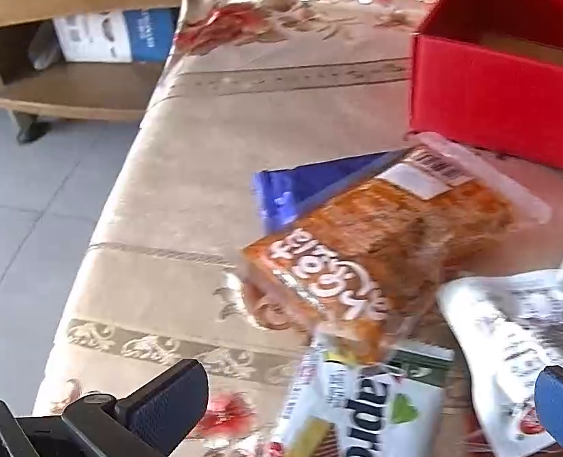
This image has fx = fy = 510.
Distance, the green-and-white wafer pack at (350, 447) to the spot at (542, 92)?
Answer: 20.3 cm
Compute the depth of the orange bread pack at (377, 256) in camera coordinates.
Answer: 21.0 cm
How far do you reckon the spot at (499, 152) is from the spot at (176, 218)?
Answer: 19.2 cm
